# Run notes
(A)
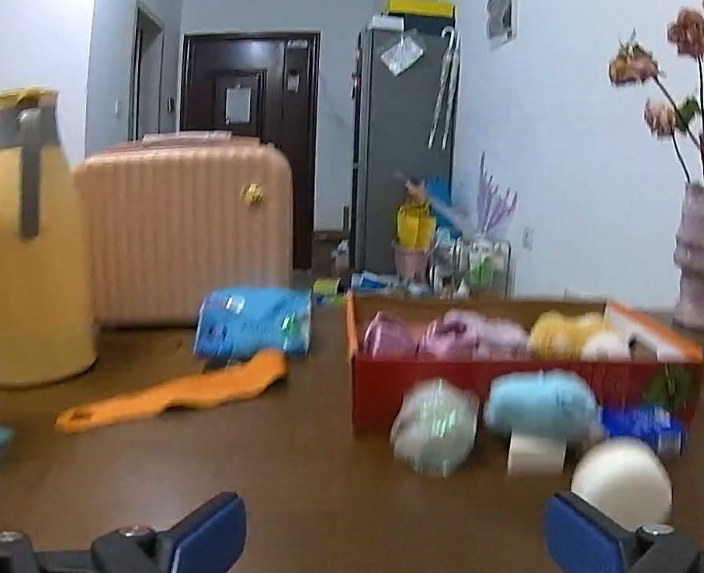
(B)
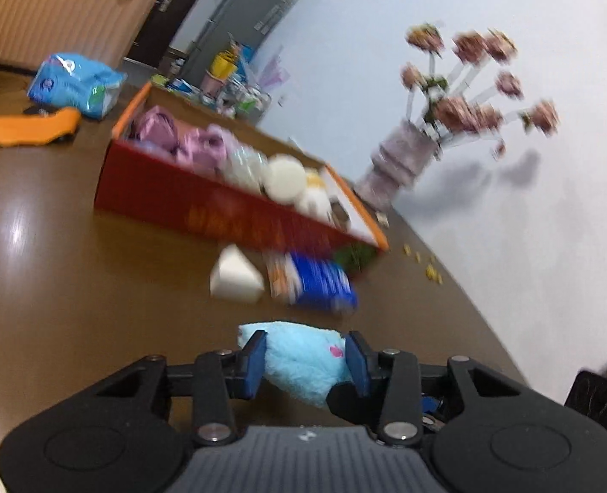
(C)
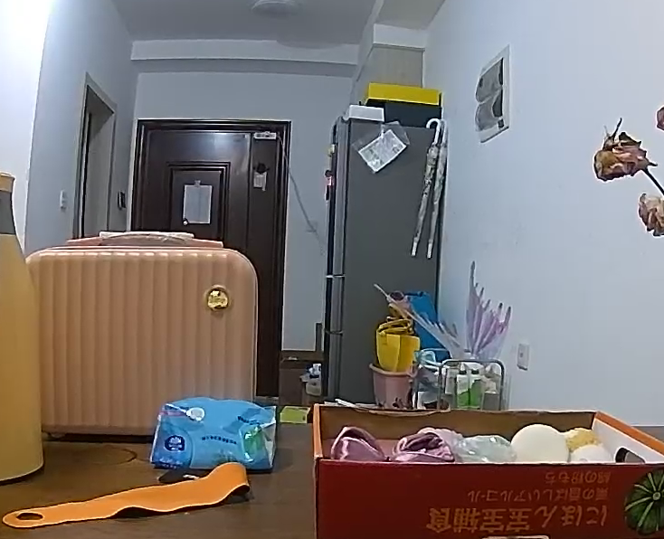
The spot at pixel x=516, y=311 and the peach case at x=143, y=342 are 179.6 centimeters apart.
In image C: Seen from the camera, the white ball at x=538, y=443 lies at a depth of 62.4 centimeters.
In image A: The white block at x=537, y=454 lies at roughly 40.2 centimeters from the camera.
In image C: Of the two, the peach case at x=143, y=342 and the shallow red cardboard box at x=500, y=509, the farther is the peach case.
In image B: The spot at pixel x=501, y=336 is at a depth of 65.8 centimeters.
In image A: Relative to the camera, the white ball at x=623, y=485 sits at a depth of 29.8 centimeters.
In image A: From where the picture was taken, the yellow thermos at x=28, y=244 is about 51.9 centimeters away.
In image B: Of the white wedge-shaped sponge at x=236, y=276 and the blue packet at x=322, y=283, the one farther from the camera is the blue packet.
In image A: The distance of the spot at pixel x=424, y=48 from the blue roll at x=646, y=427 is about 313.9 centimeters.
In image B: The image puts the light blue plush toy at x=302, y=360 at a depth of 14.1 centimeters.
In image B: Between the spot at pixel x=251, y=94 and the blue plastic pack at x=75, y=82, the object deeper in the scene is the spot at pixel x=251, y=94.
